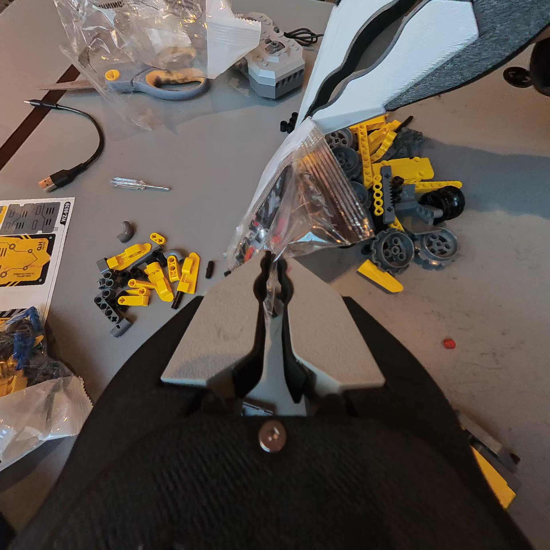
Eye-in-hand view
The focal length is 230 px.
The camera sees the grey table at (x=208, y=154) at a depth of 25 cm.
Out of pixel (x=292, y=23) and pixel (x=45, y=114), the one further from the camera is pixel (x=292, y=23).
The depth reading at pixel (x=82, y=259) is 22 cm.
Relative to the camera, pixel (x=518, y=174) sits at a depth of 24 cm.
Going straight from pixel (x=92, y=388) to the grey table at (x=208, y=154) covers 24 cm.
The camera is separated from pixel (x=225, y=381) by 7 cm.
